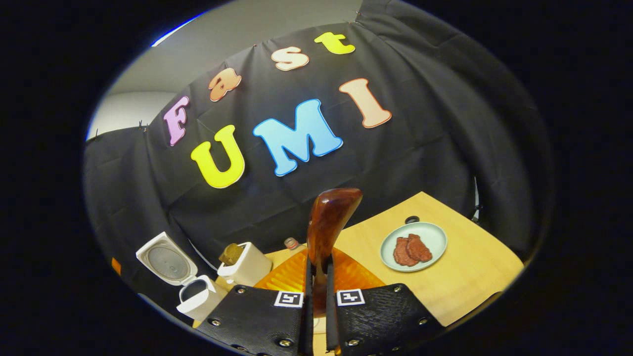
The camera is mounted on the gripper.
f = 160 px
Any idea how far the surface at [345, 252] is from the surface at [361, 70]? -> 91 cm
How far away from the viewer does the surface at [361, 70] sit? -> 58 cm
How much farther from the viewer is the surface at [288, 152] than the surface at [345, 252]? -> 20 cm
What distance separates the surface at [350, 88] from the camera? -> 61 cm
